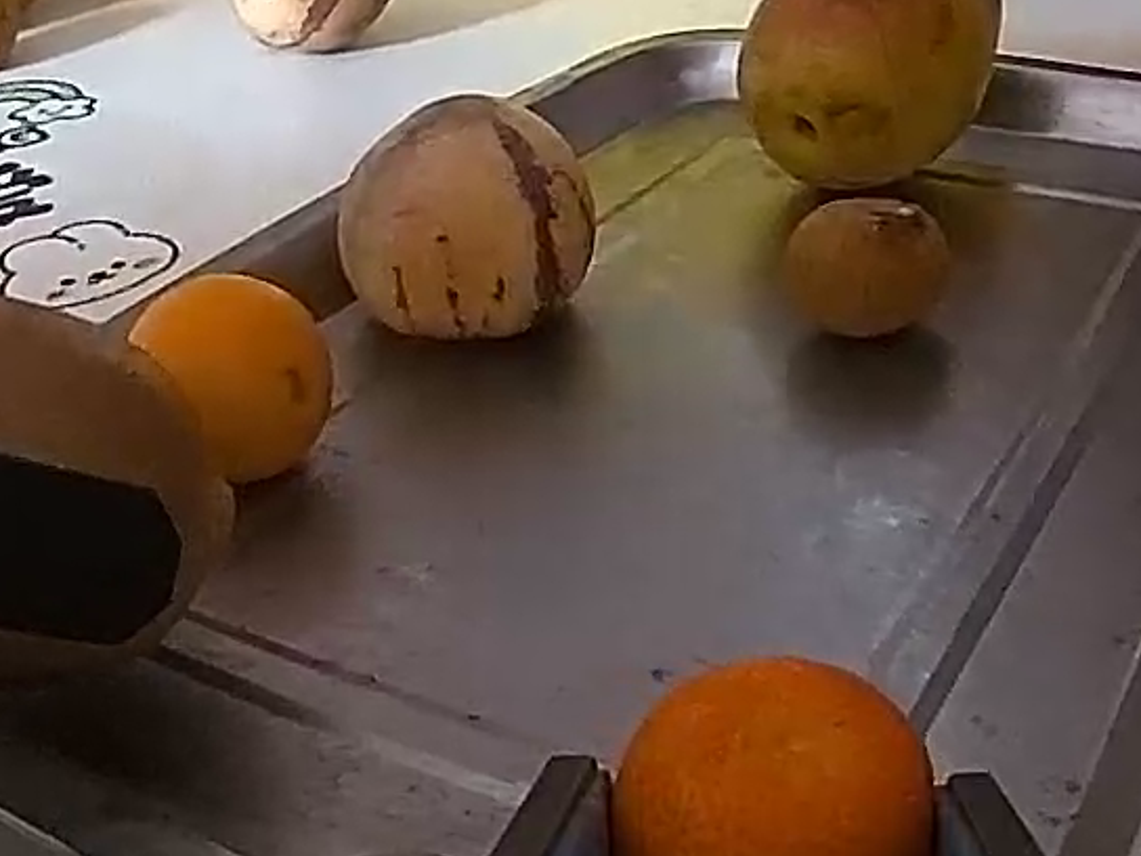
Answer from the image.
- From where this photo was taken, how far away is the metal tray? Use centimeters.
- ~23.4 cm.
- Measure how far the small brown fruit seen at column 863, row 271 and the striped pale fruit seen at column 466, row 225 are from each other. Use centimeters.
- ~6.9 cm.
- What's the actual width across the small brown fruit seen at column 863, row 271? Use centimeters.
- ~3.0 cm.
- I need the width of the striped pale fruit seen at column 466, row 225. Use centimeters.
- ~4.6 cm.
